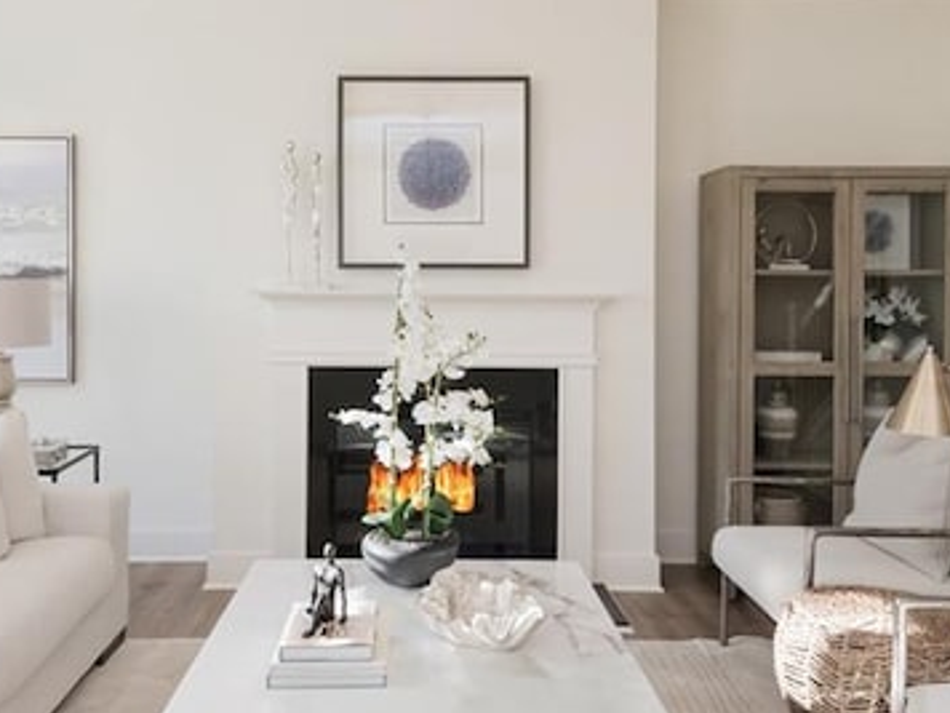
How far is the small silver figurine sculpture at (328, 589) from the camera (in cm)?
210.0
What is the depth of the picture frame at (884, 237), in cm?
405.5
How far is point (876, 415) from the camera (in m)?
4.080
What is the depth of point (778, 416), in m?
4.078
